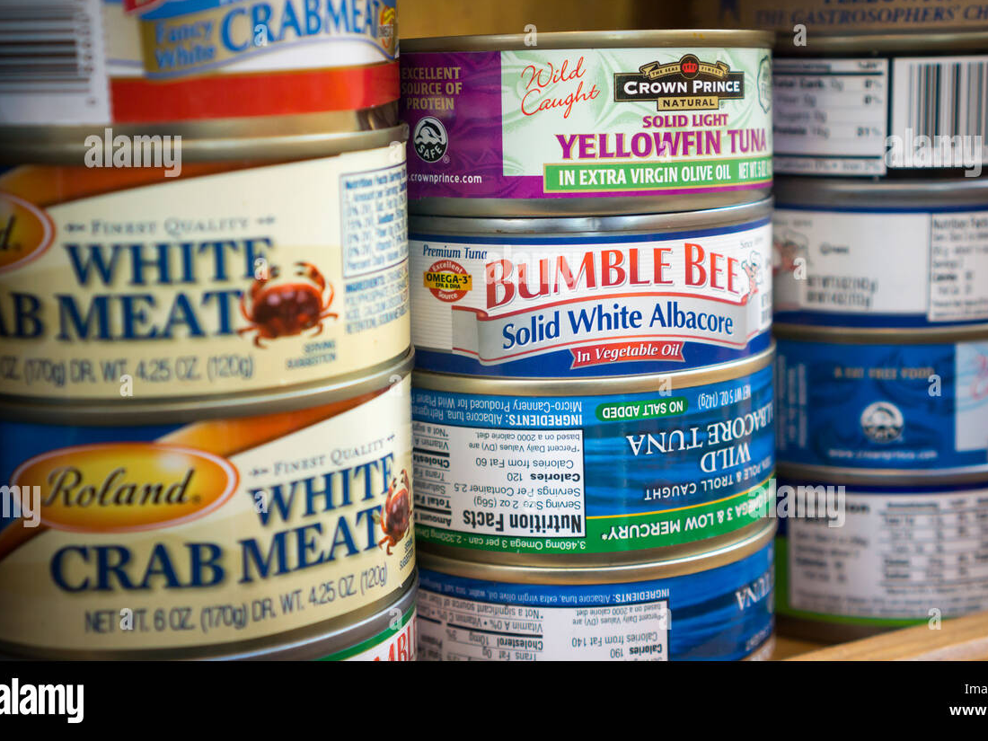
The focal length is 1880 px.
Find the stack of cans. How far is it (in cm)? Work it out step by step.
Location: (594, 341)
Edge pixels: (585, 33), (598, 659)
Apparent span = √((598 - 585)² + (659 - 33)²) = 626 px
True span ≈ 14.5 cm
Depth = focal length × true span / apparent span = 1880 × 14.5 / 626 = 43.5 cm
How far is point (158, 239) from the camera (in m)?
0.372
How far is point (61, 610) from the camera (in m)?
0.381
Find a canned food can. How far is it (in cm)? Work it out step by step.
Location: (586, 122)
Edge pixels: (411, 126), (769, 119)
Apparent span = √((769 - 411)² + (126 - 119)²) = 358 px
True span ≈ 8.2 cm
Depth = focal length × true span / apparent span = 1880 × 8.2 / 358 = 43.1 cm
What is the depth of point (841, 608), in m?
0.507
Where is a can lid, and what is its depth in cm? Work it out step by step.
Location: (598, 39)
Edge pixels: (402, 42), (773, 36)
Apparent span = √((773 - 402)² + (42 - 36)²) = 371 px
True span ≈ 8.5 cm
Depth = focal length × true span / apparent span = 1880 × 8.5 / 371 = 43.1 cm
